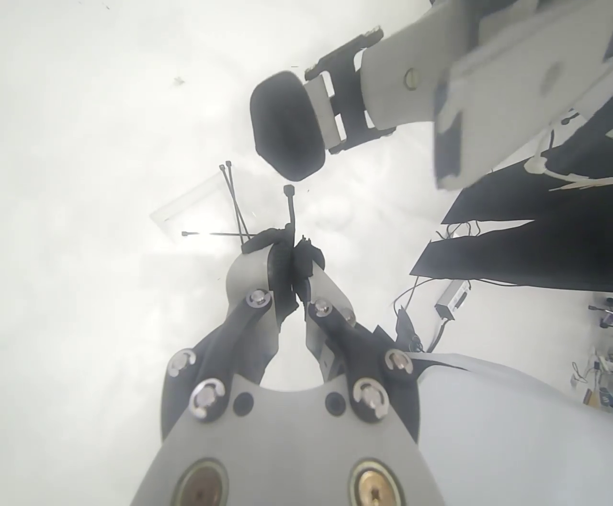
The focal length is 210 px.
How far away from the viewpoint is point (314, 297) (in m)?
0.10

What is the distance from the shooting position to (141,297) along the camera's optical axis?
22.0cm

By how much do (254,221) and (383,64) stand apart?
195 millimetres

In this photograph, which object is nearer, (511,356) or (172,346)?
(172,346)

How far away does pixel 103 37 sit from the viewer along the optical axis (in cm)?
21.1

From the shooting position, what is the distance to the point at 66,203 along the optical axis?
0.655 ft

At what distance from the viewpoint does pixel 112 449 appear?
0.21 meters

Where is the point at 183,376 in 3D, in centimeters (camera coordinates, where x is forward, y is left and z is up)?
(6.6, 3.5, -3.9)

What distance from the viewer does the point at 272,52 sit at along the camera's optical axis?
0.28m

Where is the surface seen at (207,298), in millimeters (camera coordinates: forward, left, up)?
(244, 100, -54)

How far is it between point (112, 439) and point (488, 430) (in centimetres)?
39.3

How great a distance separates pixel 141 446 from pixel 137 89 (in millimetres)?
364

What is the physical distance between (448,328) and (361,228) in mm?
1553

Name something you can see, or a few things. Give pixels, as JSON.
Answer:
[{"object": "black zip tie", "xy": [289, 206]}, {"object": "clear tray", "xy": [182, 200]}, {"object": "loose zip ties", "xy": [236, 206]}]

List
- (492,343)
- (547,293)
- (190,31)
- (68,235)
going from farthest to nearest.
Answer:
(547,293) → (492,343) → (190,31) → (68,235)

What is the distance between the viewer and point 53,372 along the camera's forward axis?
0.19 meters

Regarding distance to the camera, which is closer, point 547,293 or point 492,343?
point 492,343

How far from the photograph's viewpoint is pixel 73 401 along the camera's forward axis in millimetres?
197
